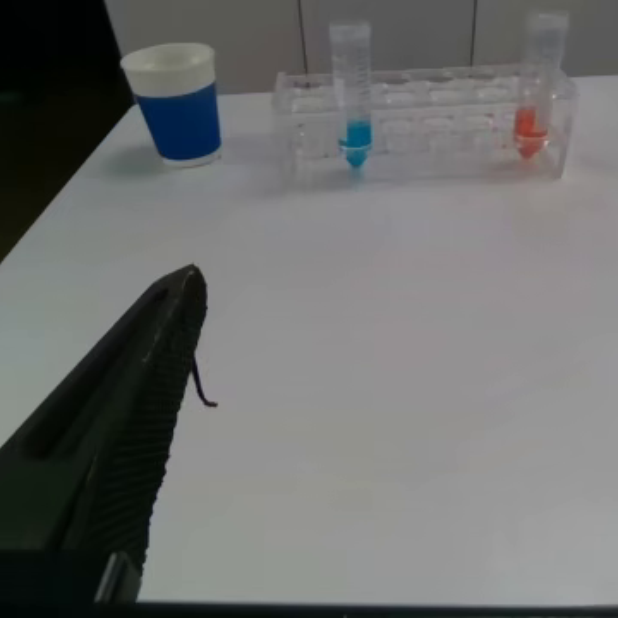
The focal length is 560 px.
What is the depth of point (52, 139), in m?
2.504
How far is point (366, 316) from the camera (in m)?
0.342
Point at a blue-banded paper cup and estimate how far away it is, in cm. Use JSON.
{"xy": [170, 69], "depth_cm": 44.1}
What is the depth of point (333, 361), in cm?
31.4
